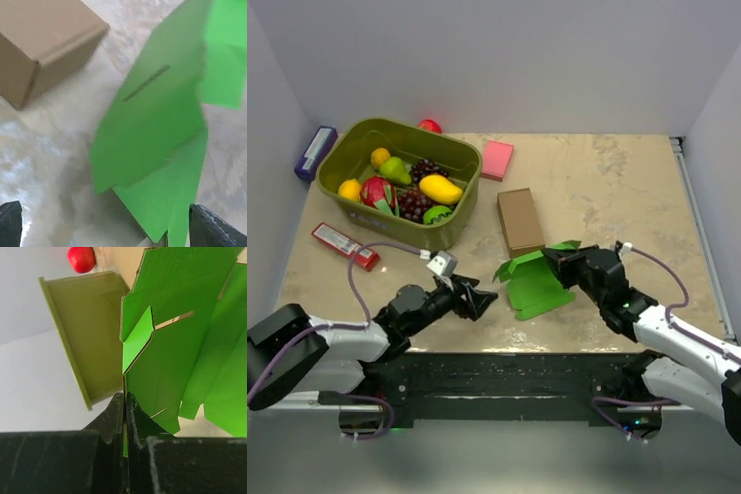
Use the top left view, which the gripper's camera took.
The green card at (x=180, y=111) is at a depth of 17.2 centimetres.
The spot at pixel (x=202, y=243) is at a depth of 12.1 centimetres.
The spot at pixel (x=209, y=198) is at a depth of 32.5 centimetres.
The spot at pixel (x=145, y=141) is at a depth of 18.8 centimetres.
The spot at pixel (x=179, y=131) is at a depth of 17.4 centimetres.
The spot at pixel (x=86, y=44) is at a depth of 29.9 centimetres.
